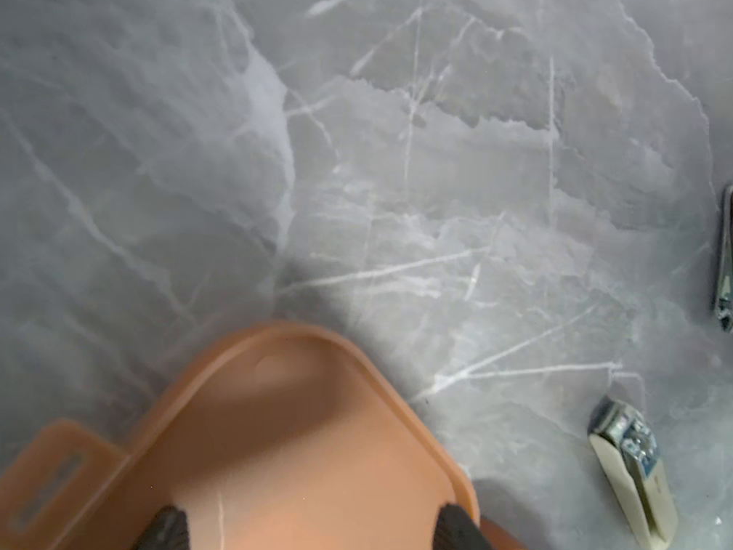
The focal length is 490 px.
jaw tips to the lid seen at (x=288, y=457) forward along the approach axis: 2.2 centimeters
